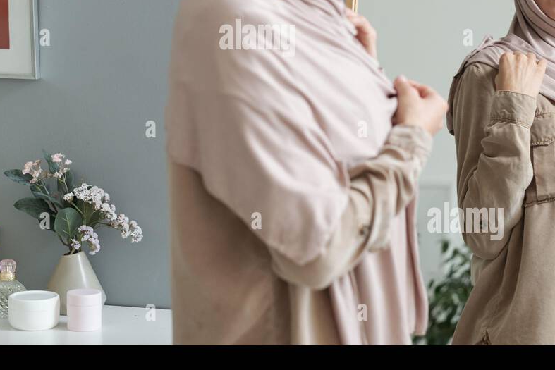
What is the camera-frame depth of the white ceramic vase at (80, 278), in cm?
224.0
